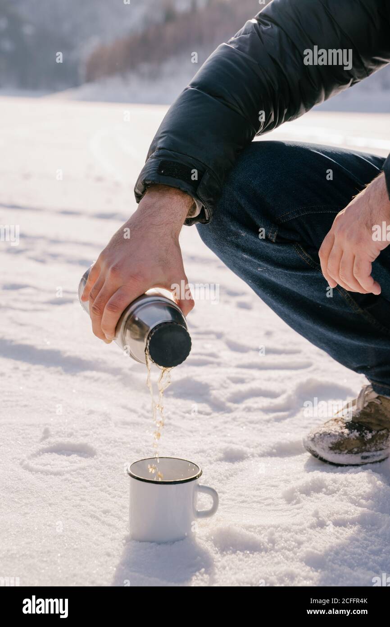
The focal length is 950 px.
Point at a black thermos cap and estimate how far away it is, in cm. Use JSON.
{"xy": [169, 344], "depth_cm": 99.4}
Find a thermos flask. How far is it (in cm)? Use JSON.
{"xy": [151, 329], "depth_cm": 99.2}
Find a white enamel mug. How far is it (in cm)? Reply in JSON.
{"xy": [166, 500], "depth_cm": 105.5}
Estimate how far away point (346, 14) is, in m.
1.273
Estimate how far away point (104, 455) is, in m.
1.298
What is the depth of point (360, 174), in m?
1.315
